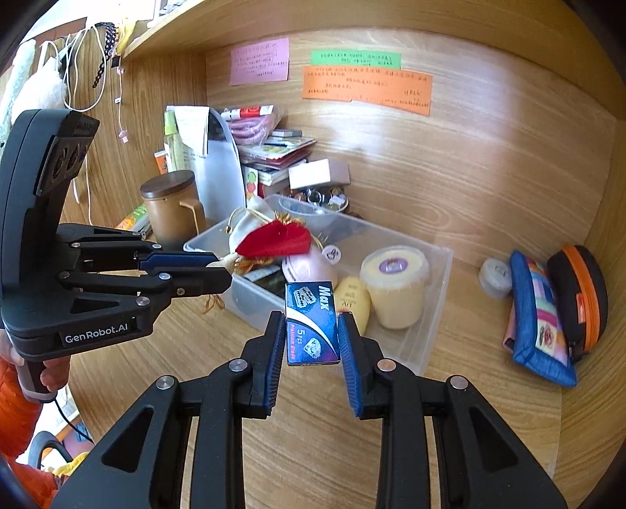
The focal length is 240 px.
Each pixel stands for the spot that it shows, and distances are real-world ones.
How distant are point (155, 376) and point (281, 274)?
178 mm

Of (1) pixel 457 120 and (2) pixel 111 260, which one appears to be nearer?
(2) pixel 111 260

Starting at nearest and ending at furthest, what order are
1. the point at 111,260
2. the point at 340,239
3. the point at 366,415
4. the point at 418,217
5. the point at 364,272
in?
the point at 366,415 → the point at 111,260 → the point at 364,272 → the point at 340,239 → the point at 418,217

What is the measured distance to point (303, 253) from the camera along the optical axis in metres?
0.24

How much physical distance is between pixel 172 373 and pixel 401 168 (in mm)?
402

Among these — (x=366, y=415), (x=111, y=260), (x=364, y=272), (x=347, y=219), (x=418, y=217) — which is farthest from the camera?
(x=418, y=217)

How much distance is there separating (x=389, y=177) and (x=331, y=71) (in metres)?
0.20

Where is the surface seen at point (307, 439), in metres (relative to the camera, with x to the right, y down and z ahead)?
(-0.001, 0.148, 0.160)

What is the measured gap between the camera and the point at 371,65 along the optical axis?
0.26m

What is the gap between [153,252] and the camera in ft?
0.47

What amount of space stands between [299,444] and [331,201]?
0.32 metres

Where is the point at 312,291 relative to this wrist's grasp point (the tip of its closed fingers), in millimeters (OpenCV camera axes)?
(1, -19, 5)

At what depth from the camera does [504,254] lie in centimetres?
29.5

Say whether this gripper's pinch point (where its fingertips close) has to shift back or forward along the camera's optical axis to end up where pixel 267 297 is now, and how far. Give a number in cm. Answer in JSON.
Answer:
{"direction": "forward", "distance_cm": 6.0}

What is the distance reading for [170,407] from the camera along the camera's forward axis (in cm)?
5.4

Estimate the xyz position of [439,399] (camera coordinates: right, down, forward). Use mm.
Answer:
(43, 46, 61)

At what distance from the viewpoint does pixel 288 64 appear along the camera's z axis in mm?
314

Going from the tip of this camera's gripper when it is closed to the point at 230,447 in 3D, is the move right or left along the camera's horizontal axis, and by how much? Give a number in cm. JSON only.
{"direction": "left", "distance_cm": 2.1}

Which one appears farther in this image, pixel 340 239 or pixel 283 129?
pixel 283 129

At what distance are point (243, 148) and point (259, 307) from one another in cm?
25.2

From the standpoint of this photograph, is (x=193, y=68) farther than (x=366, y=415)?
Yes

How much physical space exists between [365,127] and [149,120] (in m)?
0.41

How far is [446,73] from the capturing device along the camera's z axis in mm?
211

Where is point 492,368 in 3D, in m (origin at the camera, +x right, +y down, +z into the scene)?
(0.210, 0.124, 0.197)

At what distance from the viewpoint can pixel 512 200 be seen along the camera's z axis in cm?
25.1

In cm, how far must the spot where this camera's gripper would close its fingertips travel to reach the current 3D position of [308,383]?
10.7

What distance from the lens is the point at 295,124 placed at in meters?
0.38
